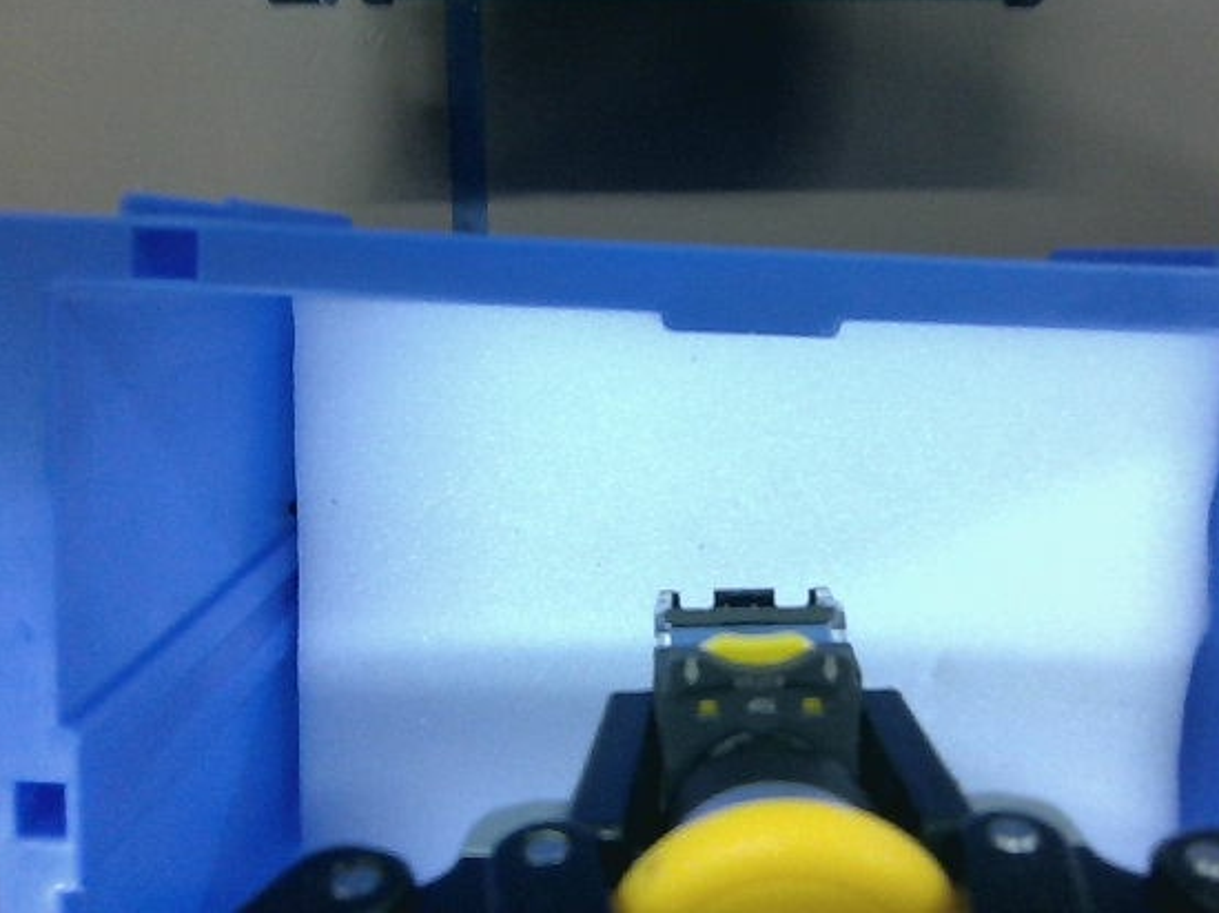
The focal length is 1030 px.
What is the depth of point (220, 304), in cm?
23.1
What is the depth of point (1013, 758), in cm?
30.0
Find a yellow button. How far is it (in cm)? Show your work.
Pixel: (776, 880)
Endpoints: (648, 854), (929, 854)
Apparent span = 929 - 648 = 281 px
Actual span ~ 3.0 cm
Depth = focal length * actual span / apparent span = 1030 * 3.0 / 281 = 11.0 cm
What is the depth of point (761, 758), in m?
0.14
